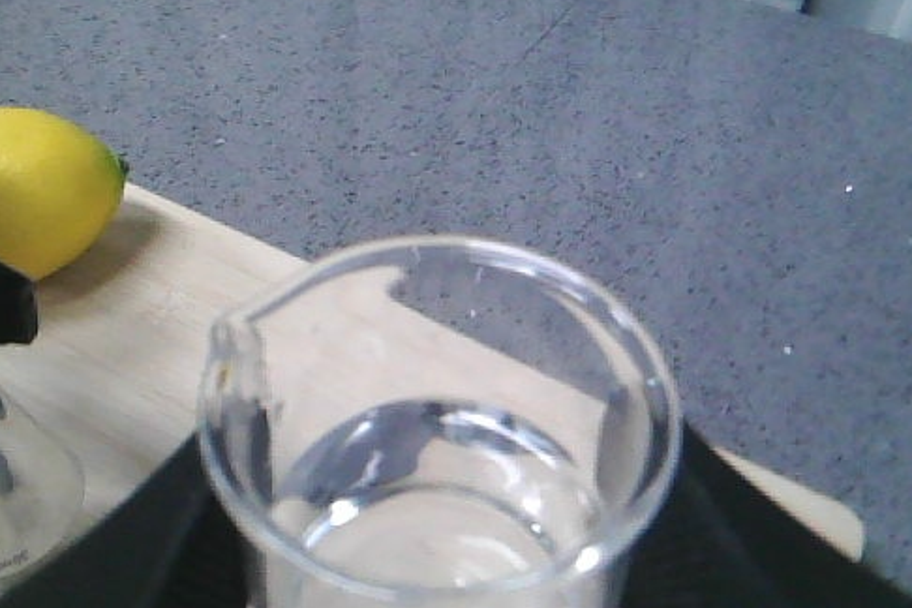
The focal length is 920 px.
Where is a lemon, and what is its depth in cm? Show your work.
Pixel: (45, 182)
Endpoints: (44, 111), (44, 276)
Apparent span = 276 - 111 = 165 px
Real span ≈ 5.7 cm
Depth = focal length * real span / apparent span = 920 * 5.7 / 165 = 31.8 cm
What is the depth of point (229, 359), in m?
0.101
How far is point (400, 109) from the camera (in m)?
0.461
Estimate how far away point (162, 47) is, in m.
0.496
